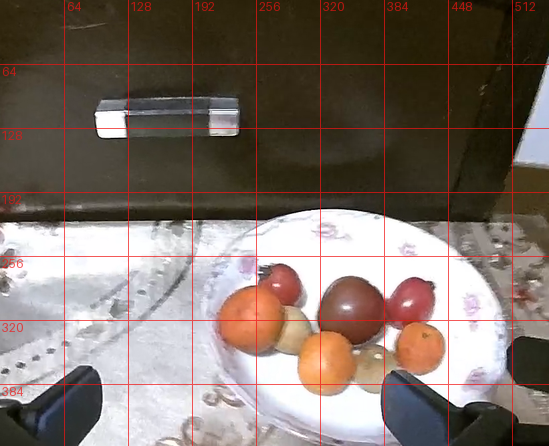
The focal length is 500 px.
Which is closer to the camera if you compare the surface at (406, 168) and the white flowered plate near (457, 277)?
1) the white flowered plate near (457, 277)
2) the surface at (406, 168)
1) the white flowered plate near (457, 277)
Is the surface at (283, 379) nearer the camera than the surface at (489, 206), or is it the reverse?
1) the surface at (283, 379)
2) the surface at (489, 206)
1) the surface at (283, 379)
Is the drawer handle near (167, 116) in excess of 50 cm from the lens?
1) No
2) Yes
1) No
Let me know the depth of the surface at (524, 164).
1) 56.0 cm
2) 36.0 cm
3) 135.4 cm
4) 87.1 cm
4) 87.1 cm
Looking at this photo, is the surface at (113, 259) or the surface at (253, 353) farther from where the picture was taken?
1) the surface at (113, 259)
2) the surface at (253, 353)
1) the surface at (113, 259)
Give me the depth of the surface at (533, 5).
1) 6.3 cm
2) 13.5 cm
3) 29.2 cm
3) 29.2 cm
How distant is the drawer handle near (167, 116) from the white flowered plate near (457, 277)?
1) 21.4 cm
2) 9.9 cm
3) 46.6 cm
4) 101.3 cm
1) 21.4 cm
